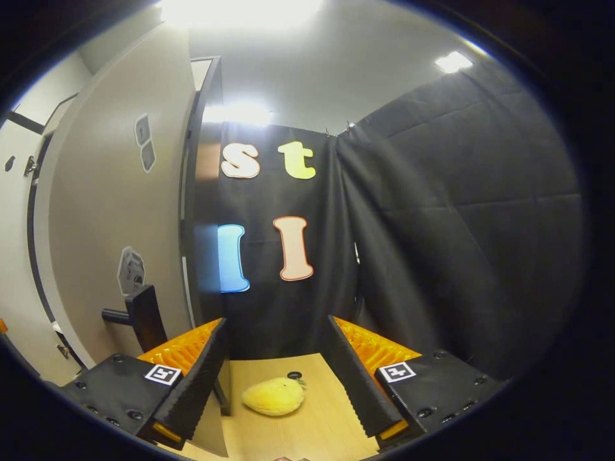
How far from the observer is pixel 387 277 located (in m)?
0.79

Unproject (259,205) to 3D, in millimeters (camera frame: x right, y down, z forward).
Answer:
(-211, -128, 879)

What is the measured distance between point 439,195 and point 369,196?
37.6 cm

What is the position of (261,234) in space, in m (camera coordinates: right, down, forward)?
(-0.193, 0.020, 0.849)

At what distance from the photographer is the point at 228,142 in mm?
884

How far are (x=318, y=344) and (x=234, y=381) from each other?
1.587 feet

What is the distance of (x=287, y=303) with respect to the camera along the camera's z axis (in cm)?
85.2

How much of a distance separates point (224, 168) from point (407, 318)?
1043 millimetres

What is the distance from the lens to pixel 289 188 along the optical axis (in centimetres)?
98.9

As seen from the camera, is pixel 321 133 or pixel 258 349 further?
pixel 321 133

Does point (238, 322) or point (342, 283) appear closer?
point (238, 322)

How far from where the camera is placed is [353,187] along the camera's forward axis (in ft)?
3.47

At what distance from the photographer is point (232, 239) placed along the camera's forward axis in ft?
2.51

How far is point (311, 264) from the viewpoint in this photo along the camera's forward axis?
0.94 meters

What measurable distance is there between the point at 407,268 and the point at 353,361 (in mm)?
738

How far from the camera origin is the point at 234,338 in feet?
2.35

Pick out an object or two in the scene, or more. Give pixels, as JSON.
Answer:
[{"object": "wooden table", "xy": [313, 422]}, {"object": "yellow plush fruit", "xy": [275, 396]}]

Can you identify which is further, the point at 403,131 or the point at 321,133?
the point at 321,133
